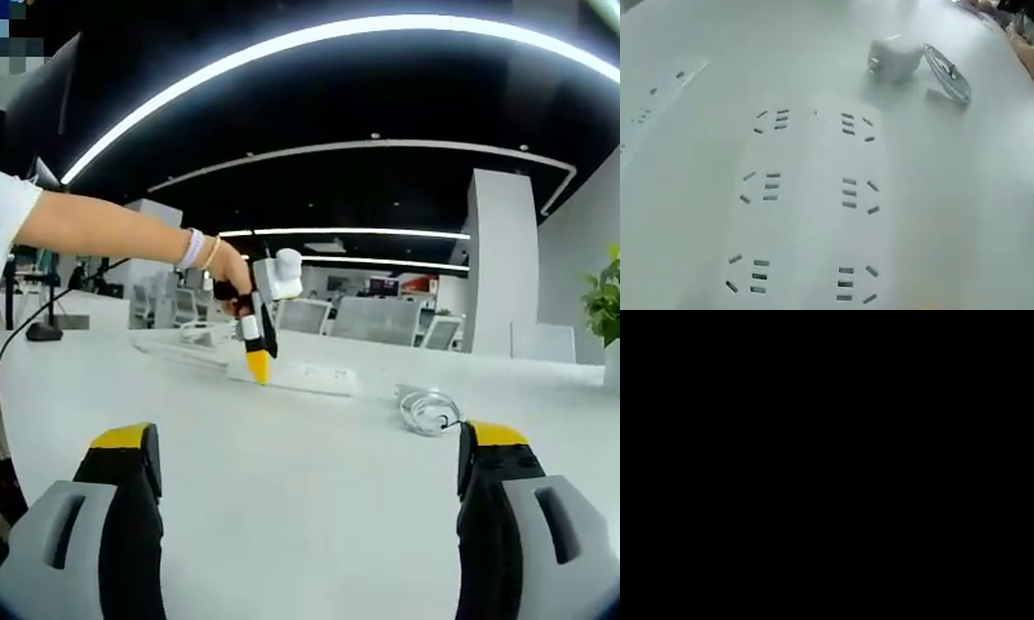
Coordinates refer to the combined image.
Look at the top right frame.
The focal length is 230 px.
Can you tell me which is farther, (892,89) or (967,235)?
(892,89)

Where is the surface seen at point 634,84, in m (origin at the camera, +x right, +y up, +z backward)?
(-0.192, 0.091, -0.176)

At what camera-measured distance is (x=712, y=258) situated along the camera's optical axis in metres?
0.111

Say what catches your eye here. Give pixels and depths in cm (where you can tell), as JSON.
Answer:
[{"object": "white desk", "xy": [967, 208], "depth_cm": 16.7}, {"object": "coiled cable", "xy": [947, 77]}, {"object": "wide white power strip", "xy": [804, 263], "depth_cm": 9.7}, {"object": "white charger", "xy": [894, 57], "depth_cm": 19.8}]

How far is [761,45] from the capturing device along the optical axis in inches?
8.63

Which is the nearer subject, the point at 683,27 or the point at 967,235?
the point at 967,235

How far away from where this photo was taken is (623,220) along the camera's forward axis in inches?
4.32

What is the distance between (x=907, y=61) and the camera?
204 mm

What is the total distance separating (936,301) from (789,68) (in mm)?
223

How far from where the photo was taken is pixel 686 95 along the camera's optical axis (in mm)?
171

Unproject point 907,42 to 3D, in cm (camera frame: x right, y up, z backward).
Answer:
(8.1, 11.2, -19.7)

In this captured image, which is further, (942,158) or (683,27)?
(683,27)

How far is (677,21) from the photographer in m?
0.251

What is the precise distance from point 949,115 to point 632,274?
30.4 cm

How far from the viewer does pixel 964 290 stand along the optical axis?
0.132 m

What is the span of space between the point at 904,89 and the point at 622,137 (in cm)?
26.5

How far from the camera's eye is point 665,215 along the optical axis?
4.66 inches

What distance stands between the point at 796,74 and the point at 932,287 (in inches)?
7.86
